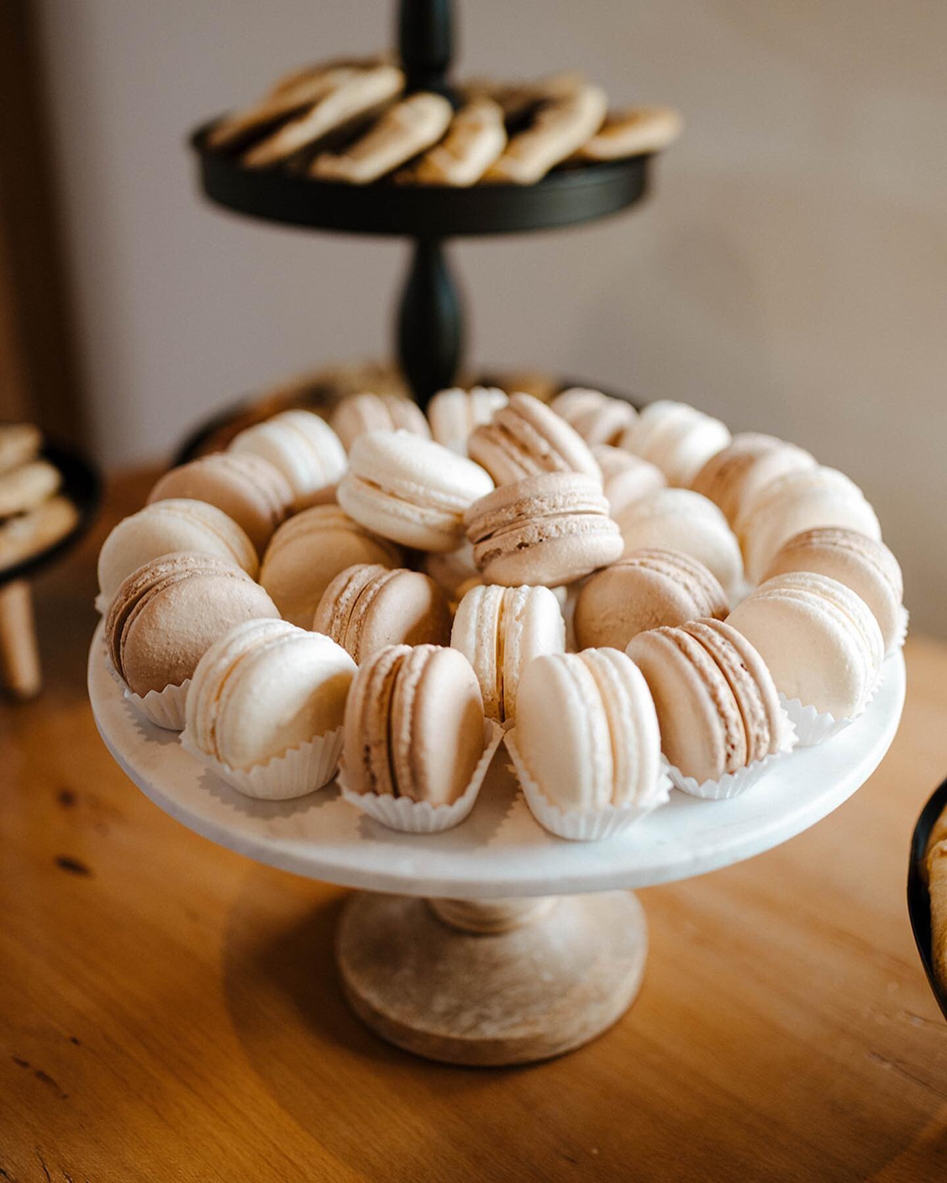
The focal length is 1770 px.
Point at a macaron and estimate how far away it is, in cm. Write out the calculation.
Position in the image: (177, 616)
Edges: (112, 659), (245, 573)
Apparent size = sqrt((245 - 112)^2 + (659 - 573)^2) = 158 px
Actual size: about 4.7 cm
Depth = focal length * actual size / apparent size = 1770 * 4.7 / 158 = 52.7 cm
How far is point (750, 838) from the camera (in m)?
0.49
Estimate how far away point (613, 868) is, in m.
0.48
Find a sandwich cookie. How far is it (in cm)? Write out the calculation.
Position in the image: (586, 743)
Edges: (572, 653), (600, 835)
Apparent size = sqrt((600 - 572)^2 + (835 - 653)^2) = 184 px
Actual size: about 5.0 cm
Depth = focal length * actual size / apparent size = 1770 * 5.0 / 184 = 48.1 cm
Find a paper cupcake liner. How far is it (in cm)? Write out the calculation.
Position in the image: (580, 816)
Edges: (520, 787), (639, 820)
Apparent size = sqrt((639 - 520)^2 + (820 - 787)^2) = 123 px
Actual size: about 3.4 cm
Depth = focal length * actual size / apparent size = 1770 * 3.4 / 123 = 48.9 cm
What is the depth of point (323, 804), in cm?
50.6
